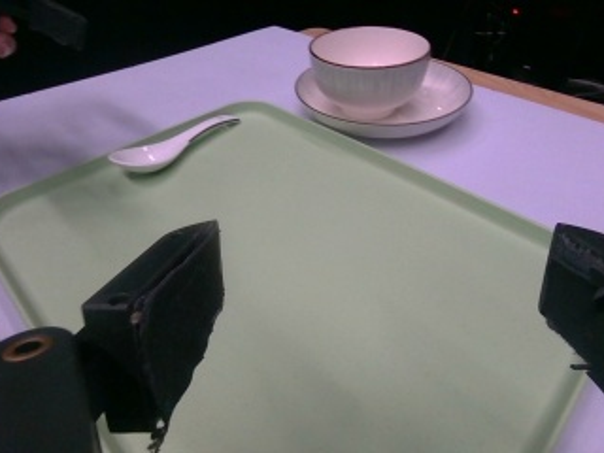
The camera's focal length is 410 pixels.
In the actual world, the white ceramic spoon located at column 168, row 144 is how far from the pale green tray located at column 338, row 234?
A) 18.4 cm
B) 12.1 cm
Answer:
A
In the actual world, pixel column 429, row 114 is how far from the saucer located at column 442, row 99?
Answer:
3.1 cm
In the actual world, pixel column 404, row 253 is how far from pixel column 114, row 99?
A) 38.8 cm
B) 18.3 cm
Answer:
A
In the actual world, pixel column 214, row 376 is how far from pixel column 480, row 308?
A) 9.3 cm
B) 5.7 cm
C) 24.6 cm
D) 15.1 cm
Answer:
D
